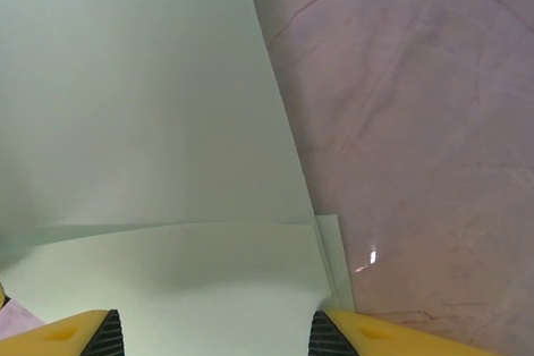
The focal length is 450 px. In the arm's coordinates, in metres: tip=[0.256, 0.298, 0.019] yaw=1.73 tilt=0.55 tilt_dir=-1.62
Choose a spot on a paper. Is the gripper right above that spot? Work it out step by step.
Paper: pixel (218, 301)
Where the gripper would land: (238, 307)
Offset right in the image: about -0.006 m
Offset up in the image: about 0.000 m
Image right, in the arm's axes = (cos(yaw), sin(yaw)) = (cos(1.73), sin(1.73)) = (-0.159, 0.987)
Image up, in the arm's axes = (-sin(yaw), cos(yaw)) = (-0.987, -0.159)
Move = offset right * image right + offset up * image up = -0.006 * (-0.159, 0.987) + 0.000 * (-0.987, -0.159) = (0.001, -0.006) m
New position = tip + move = (0.256, 0.298) + (0.001, -0.006) = (0.257, 0.292) m
Length of the move = sqrt(0.001^2 + (-0.006)^2) = 0.006 m
Lined up (within 0.02 m)? 0.006 < 0.02, so yes
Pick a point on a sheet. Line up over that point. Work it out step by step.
Sheet: pixel (101, 87)
Where the gripper would land: (238, 307)
Offset right in the image: about -0.035 m
Offset up in the image: about 0.047 m
Image right, in the arm's axes = (cos(yaw), sin(yaw)) = (cos(1.73), sin(1.73)) = (-0.159, 0.987)
Image up, in the arm's axes = (-sin(yaw), cos(yaw)) = (-0.987, -0.159)
Move = offset right * image right + offset up * image up = -0.035 * (-0.159, 0.987) + 0.047 * (-0.987, -0.159) = (-0.041, -0.042) m
New position = tip + move = (0.256, 0.298) + (-0.041, -0.042) = (0.215, 0.256) m
Length of the move = sqrt((-0.041)^2 + (-0.042)^2) = 0.059 m
Lined up to begin with (within 0.02 m)? 0.059 >= 0.02, so no
